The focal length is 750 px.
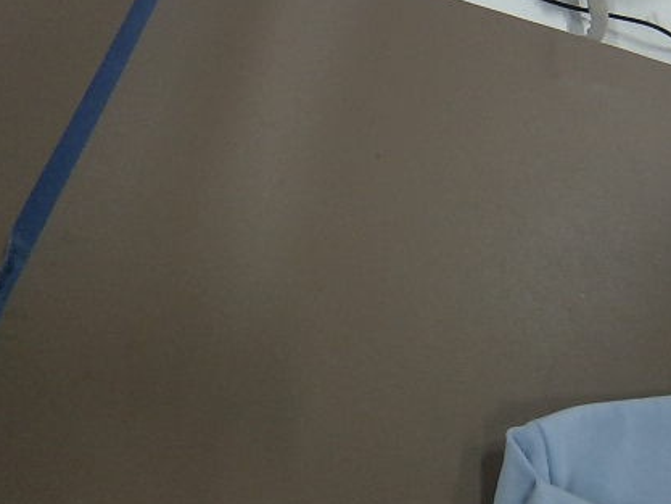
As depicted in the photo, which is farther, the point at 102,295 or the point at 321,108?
the point at 321,108

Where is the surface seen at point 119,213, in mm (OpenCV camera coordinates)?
(-82, -15, 291)

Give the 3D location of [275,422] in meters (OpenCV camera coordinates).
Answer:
(-0.020, 0.059, 0.264)

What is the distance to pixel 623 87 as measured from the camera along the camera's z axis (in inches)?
14.84

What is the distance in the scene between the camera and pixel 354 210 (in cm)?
31.1

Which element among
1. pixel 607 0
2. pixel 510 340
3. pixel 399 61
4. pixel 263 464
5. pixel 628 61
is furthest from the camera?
pixel 607 0

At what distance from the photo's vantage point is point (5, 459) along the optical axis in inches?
9.57

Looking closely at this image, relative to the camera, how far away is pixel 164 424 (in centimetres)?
25.7

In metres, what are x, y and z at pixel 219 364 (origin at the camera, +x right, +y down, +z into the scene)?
(-0.041, 0.040, 0.270)

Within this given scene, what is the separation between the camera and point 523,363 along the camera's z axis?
0.956 ft

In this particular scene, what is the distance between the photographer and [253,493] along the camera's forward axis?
0.825 feet

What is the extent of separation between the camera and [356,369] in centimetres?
27.8

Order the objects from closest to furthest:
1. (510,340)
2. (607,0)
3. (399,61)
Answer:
(510,340) < (399,61) < (607,0)

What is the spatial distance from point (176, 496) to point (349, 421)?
63 millimetres

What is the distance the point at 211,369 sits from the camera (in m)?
0.268

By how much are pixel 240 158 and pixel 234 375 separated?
0.094 m

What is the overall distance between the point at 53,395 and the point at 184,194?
3.53 inches

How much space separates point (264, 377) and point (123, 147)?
11.1cm

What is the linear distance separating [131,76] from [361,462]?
186 mm

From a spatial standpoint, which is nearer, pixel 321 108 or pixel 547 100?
pixel 321 108

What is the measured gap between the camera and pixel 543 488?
26.1 centimetres

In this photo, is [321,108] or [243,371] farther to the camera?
[321,108]

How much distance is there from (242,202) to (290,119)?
0.159ft
